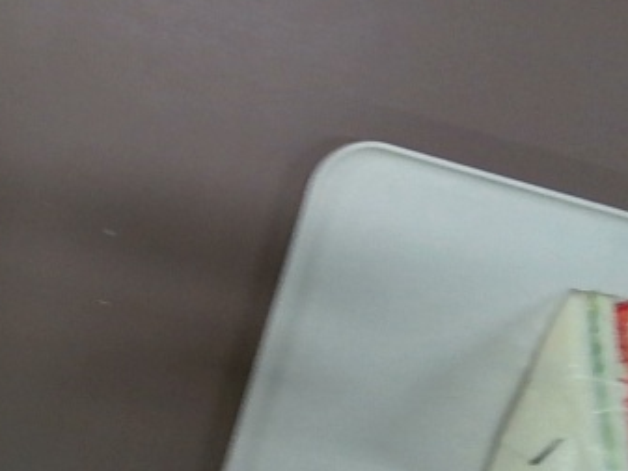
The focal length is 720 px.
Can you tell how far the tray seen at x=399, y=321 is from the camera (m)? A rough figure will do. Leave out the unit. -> 0.44
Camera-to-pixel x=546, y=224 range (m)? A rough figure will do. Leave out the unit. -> 0.43
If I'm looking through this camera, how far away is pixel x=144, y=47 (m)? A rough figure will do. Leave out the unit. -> 0.39
